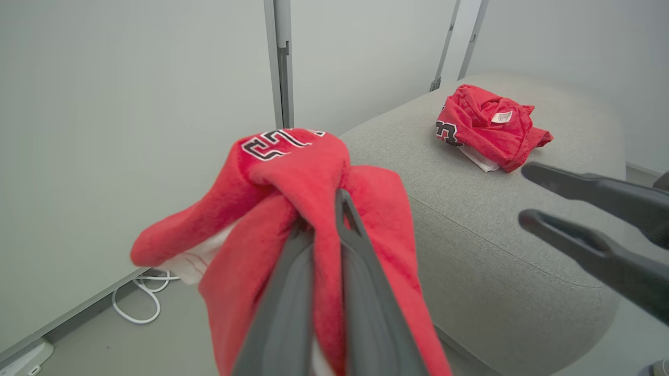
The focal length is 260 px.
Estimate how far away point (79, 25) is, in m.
0.352
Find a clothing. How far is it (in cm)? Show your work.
Position in the image: (484, 121)
Opposite edges: (445, 102), (536, 147)
Span in the image = √((536 - 445)² + (147 - 102)²) = 102 px
Physical span ≈ 17.3 cm
Distance = focal length × physical span / span in the image = 260 × 17.3 / 102 = 44.1 cm
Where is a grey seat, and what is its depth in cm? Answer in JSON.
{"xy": [519, 306], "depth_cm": 33.7}
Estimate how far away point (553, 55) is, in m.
1.020
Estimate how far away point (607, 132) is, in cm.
61.7
